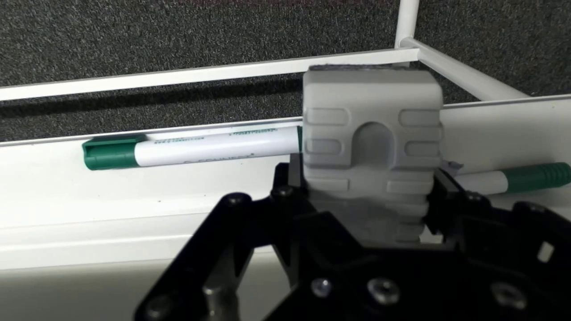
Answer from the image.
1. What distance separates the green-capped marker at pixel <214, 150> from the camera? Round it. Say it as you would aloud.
nine inches
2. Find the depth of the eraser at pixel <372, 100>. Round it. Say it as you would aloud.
five inches
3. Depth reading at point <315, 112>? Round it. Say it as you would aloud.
five inches
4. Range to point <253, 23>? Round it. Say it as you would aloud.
thirty-three inches
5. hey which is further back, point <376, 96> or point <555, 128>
point <555, 128>
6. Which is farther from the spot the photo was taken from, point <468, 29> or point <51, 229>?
point <468, 29>
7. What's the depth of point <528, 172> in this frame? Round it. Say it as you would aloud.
nine inches
